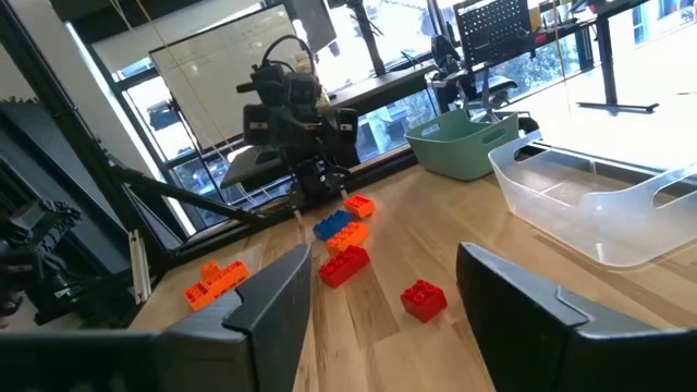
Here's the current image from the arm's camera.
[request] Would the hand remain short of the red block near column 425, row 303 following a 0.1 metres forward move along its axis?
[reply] Yes.
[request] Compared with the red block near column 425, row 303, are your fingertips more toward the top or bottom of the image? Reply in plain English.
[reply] The fingertips are closer to the top edge than the red block near column 425, row 303.
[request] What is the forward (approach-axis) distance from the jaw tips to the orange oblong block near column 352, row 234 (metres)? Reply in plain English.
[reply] Counting only the direction the gripper points, the orange oblong block near column 352, row 234 is ahead of the jaw tips by 0.384 metres.
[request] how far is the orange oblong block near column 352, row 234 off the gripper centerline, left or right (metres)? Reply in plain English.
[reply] Compared with the fingertips, the orange oblong block near column 352, row 234 sits off to the side by 0.016 metres left.
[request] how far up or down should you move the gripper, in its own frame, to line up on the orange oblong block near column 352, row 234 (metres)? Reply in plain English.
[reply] For the arm to point straight at the orange oblong block near column 352, row 234, its up/down shift in gripper coordinates is 0.184 metres down.
